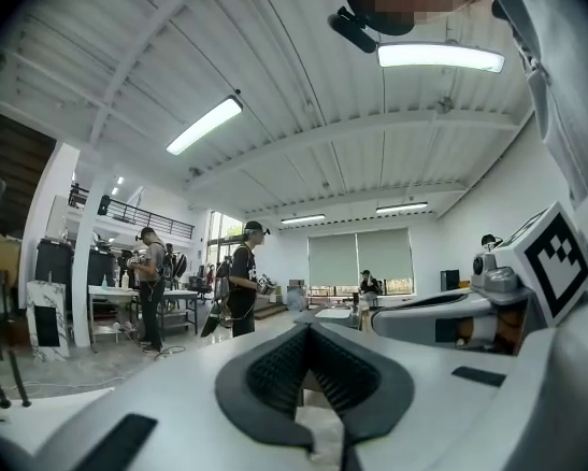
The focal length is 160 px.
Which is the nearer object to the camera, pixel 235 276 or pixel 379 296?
pixel 235 276

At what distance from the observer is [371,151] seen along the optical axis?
2156 millimetres

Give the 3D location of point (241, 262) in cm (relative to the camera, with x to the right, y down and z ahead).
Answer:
(-48.7, 24.8, 145.4)

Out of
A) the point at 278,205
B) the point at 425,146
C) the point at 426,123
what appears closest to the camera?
the point at 426,123

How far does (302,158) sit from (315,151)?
10.03 inches

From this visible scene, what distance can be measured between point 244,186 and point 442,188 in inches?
165.24

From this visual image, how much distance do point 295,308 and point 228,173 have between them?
4.130 m

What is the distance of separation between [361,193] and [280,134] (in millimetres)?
2192

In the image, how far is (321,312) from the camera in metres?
1.404

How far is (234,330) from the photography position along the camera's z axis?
134.1cm

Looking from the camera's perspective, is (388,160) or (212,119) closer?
(212,119)

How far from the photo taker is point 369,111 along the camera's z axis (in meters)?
1.520

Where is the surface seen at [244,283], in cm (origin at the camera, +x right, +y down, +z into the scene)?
(-44.4, 42.1, 138.4)

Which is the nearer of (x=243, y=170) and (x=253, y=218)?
(x=243, y=170)

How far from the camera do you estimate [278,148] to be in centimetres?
202.7

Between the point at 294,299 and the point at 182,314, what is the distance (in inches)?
125.64

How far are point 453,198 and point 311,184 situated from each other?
3.601m

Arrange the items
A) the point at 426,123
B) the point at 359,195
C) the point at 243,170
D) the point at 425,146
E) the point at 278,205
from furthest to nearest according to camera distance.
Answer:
the point at 278,205 > the point at 359,195 > the point at 243,170 > the point at 425,146 > the point at 426,123

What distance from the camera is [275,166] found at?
2.642 metres

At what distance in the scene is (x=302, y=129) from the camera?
6.205 feet

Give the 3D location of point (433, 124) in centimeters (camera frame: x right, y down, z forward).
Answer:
(153.4, -129.9, 126.5)

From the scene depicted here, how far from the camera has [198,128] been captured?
145.7 centimetres

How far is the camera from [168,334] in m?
2.103
